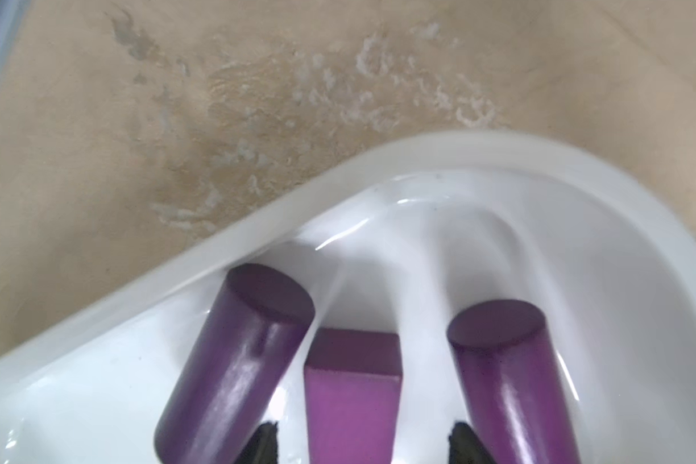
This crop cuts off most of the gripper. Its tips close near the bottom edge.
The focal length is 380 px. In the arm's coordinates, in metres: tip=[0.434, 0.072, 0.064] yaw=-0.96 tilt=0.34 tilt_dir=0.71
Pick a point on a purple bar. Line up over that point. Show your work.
Purple bar: at (351, 411)
Spot straight below the gripper: (368, 395)
Offset right in the picture ≈ -0.005 m
Offset up in the picture ≈ -0.007 m
Picture right, in the arm's axes = (cos(yaw), sin(yaw)) = (cos(-0.96), sin(-0.96)) = (0.574, -0.819)
Picture up, in the arm's axes = (-sin(yaw), cos(yaw)) = (0.819, 0.574)
Move = offset right × picture right + offset up × picture up = -0.005 × (0.574, -0.819) + (-0.007) × (0.819, 0.574) = (-0.009, 0.000) m
New position = tip + move = (0.434, 0.072) + (-0.009, 0.000) = (0.425, 0.072) m
Distance to move = √((-0.009)² + 0.000²) = 0.009 m
Already lined up (within 0.02 m)? 0.009 < 0.02, so yes
